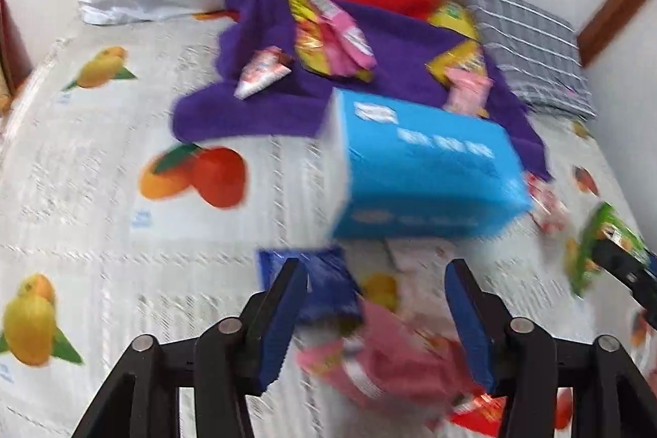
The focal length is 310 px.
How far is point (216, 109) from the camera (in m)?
0.19
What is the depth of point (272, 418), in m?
0.13
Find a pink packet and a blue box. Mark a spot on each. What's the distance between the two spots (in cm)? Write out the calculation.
Pink packet: pixel (469, 90), depth ≈ 31.4 cm
Blue box: pixel (407, 169), depth ≈ 18.6 cm
Offset in the image plane ≈ 12.4 cm
Depth offset = 31.4 − 18.6 = 12.8 cm
Straight-line distance = √(offset in the image plane² + depth offset²) = √(12.4² + 12.8²) = 17.8 cm
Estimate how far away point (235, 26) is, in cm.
24.3
